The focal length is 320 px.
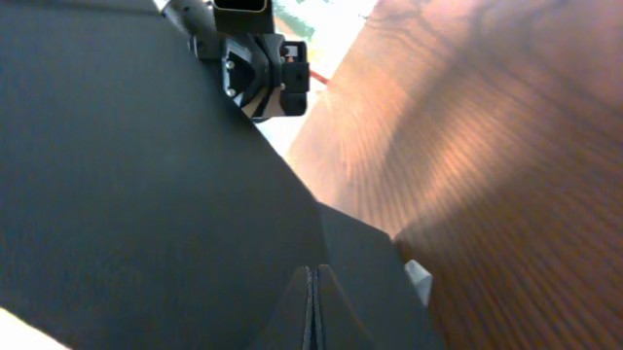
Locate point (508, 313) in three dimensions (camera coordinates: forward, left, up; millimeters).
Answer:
(173, -110, -77)

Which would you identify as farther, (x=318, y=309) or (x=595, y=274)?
(x=595, y=274)

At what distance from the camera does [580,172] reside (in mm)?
171

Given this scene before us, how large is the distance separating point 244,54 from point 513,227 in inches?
8.29

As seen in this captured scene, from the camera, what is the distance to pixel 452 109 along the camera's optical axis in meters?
0.302

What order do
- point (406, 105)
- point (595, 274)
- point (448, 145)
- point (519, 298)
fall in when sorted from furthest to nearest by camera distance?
point (406, 105) > point (448, 145) > point (519, 298) > point (595, 274)

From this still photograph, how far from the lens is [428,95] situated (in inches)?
13.87

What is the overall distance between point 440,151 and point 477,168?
5.4cm

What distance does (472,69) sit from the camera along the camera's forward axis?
29.9 cm

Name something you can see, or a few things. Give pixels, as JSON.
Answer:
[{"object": "lid", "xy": [127, 194]}]

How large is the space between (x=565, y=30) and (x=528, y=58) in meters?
0.027

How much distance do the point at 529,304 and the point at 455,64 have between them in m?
0.251

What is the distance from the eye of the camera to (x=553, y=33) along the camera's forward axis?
0.232m

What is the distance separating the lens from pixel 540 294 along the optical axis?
0.533ft

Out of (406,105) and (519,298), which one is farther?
(406,105)

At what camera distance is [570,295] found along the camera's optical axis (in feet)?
0.495

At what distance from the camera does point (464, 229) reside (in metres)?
0.225

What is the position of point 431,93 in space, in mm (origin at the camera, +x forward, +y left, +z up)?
(347, -136, 88)
